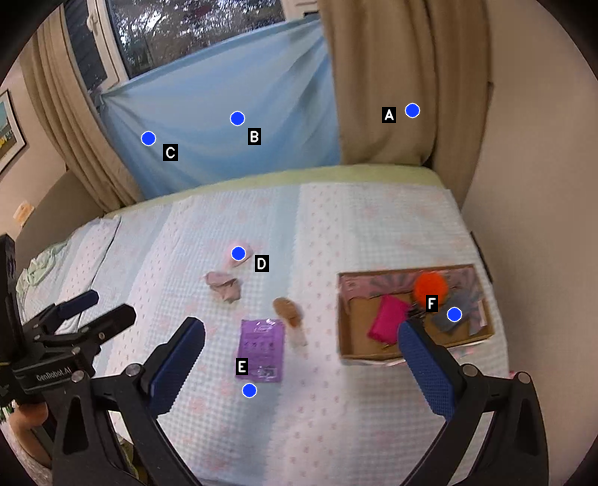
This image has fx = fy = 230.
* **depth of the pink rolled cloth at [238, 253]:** 63.9cm
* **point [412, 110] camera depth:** 60.4cm
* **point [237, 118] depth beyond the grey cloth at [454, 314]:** 50.7cm
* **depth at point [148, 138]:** 91.5cm
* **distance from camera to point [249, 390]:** 42.7cm
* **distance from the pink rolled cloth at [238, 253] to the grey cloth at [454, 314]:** 56.5cm
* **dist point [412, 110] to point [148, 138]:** 122.6cm
